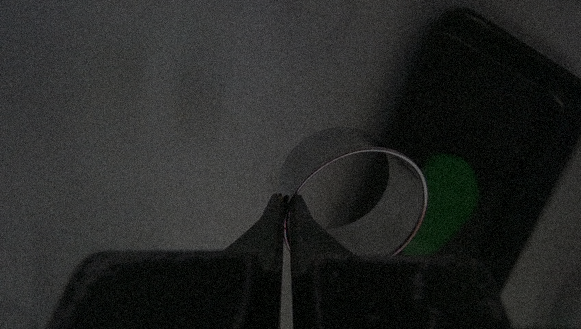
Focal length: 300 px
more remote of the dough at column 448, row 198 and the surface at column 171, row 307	The dough at column 448, row 198.
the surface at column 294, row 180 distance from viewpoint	136 mm.
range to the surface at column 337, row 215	295 mm.
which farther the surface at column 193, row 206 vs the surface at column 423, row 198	The surface at column 193, row 206.
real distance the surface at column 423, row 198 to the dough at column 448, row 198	204 mm.
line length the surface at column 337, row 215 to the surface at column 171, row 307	273 mm.
